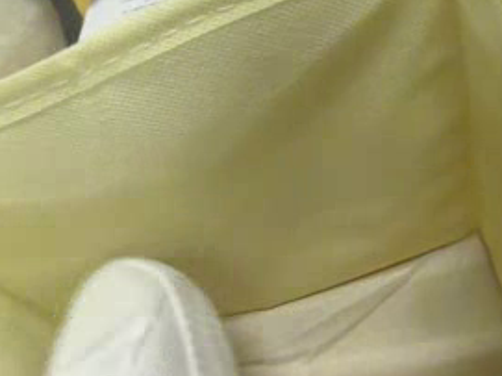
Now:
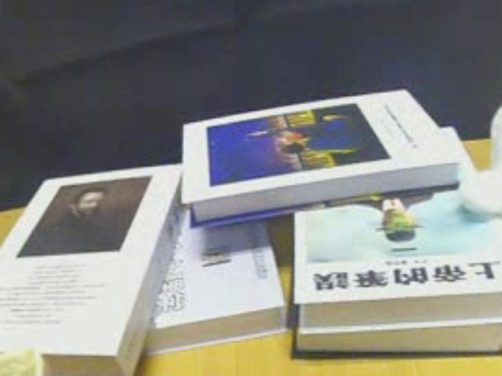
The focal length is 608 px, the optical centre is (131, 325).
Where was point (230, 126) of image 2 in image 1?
out of view
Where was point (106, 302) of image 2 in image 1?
out of view
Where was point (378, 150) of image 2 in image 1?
out of view
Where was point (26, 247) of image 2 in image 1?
out of view
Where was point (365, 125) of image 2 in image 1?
out of view
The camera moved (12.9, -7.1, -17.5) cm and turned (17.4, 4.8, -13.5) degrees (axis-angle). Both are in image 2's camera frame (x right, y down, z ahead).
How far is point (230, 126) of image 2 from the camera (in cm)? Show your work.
In image 1: out of view, so can't triangulate
Estimated depth ≈ 58.4 cm
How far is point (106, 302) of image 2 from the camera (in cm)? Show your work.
In image 1: out of view, so can't triangulate
Estimated depth ≈ 47.3 cm
